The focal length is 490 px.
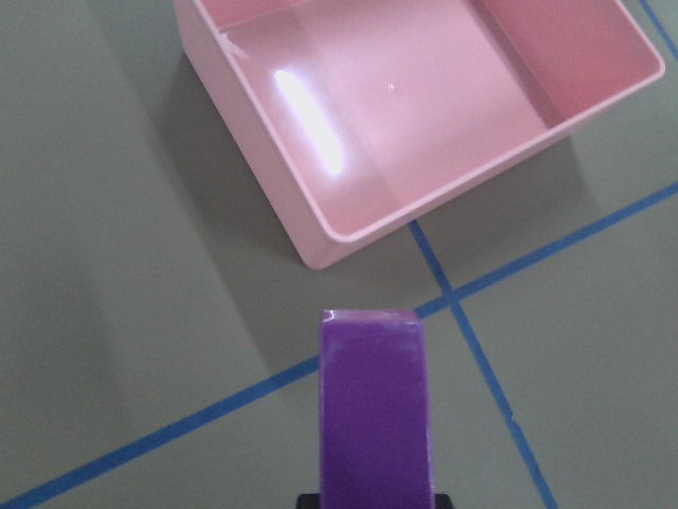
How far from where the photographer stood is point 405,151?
0.43m

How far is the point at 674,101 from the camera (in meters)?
0.53

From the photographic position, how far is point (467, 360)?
394mm

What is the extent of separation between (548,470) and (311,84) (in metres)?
0.37

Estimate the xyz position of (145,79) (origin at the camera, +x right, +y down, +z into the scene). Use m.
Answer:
(-0.157, -0.145, 0.400)

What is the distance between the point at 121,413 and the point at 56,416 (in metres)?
0.04

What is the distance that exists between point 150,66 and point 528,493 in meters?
0.45

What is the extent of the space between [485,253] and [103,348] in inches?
12.11

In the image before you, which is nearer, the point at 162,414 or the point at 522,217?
the point at 162,414

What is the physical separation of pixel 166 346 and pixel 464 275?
24.1cm

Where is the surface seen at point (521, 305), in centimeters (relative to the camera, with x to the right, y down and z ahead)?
(15.5, 4.1, 41.8)

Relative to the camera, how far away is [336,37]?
45.2 centimetres

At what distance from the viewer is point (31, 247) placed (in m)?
0.34

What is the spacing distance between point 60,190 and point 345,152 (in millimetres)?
221

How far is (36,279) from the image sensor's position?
0.34 m

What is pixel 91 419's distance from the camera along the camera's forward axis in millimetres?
323

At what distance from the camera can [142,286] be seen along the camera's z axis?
35.3 cm

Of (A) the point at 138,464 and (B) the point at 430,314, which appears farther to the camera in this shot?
(B) the point at 430,314

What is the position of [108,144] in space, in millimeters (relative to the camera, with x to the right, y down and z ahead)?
(-177, -86, 378)

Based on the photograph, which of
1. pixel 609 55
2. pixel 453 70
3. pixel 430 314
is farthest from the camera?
pixel 453 70

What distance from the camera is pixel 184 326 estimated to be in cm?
35.2

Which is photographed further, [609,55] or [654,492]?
[609,55]

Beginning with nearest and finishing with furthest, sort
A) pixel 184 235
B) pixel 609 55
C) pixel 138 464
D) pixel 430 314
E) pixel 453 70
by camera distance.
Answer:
pixel 138 464
pixel 184 235
pixel 430 314
pixel 609 55
pixel 453 70
